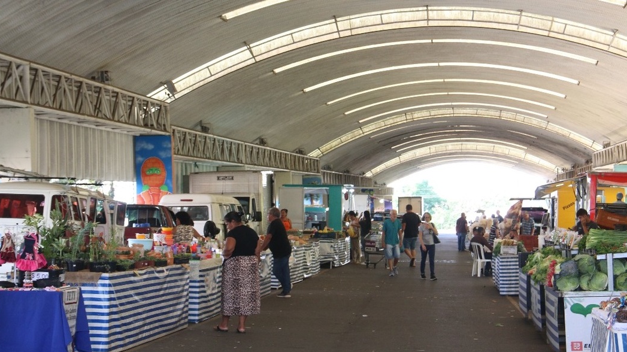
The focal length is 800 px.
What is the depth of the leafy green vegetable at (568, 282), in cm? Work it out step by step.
Edge pixels: (555, 283), (579, 283)
Actual span ≈ 25.2 cm
Apparent span = 579 - 555 = 24 px
Depth = focal length × actual span / apparent span = 800 × 25.2 / 24 = 840.0 cm
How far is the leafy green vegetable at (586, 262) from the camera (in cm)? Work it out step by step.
Edge pixels: (574, 259), (595, 260)
Actual span ≈ 22.1 cm
Apparent span = √((595 - 574)² + (260 - 259)²) = 21 px
Depth = focal length × actual span / apparent span = 800 × 22.1 / 21 = 841.9 cm
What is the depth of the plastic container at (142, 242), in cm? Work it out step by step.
Edge pixels: (127, 244), (153, 244)
Actual span ≈ 37.2 cm
Apparent span = 153 - 127 = 26 px
Depth = focal length × actual span / apparent span = 800 × 37.2 / 26 = 1144.6 cm
